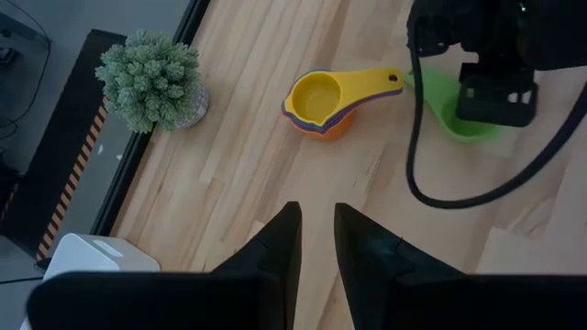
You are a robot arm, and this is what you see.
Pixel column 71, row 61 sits 213 cm from the camera.
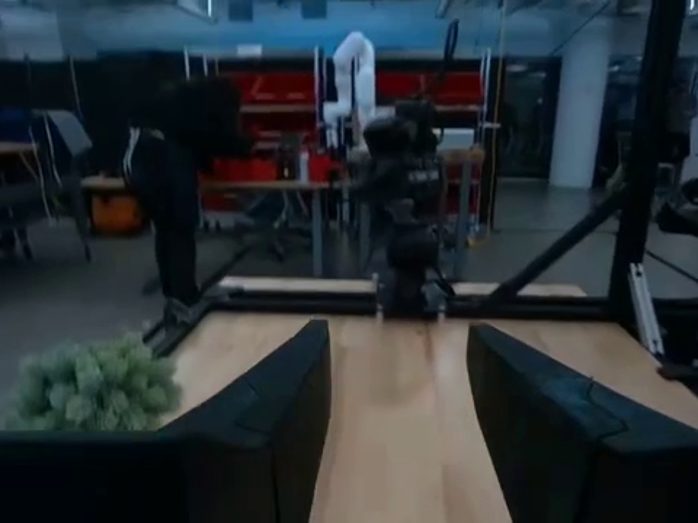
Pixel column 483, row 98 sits 464 cm from the camera.
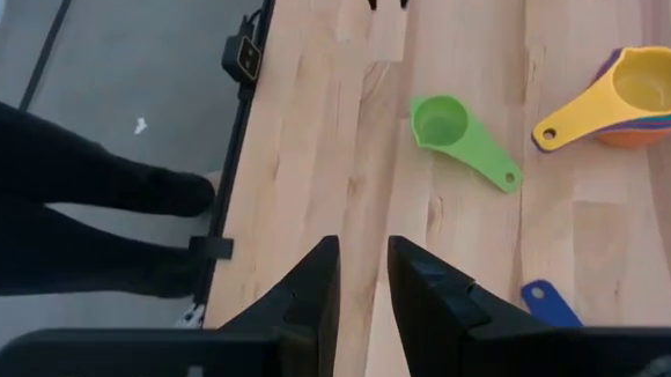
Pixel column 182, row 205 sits 119 cm from the camera.
